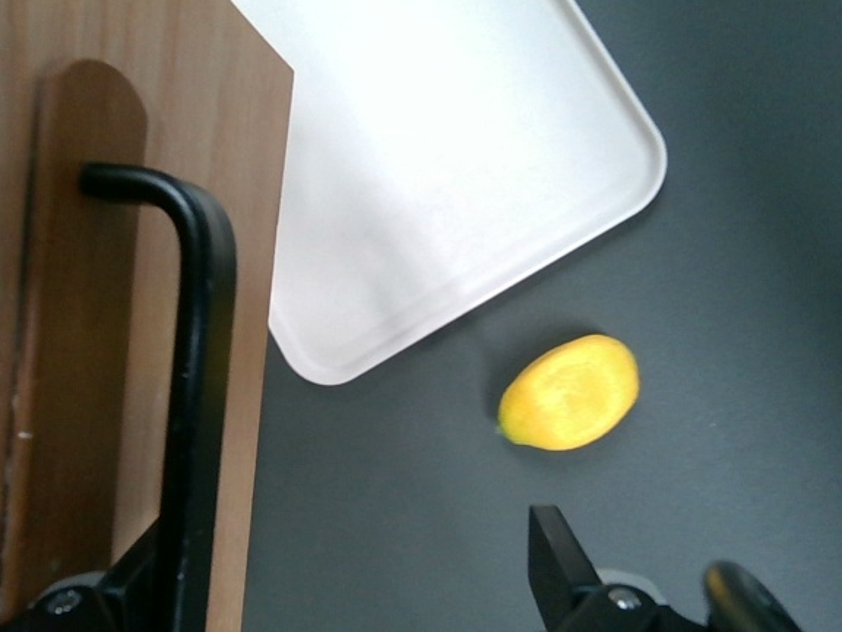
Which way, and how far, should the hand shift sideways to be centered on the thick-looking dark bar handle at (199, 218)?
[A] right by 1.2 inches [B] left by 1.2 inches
B
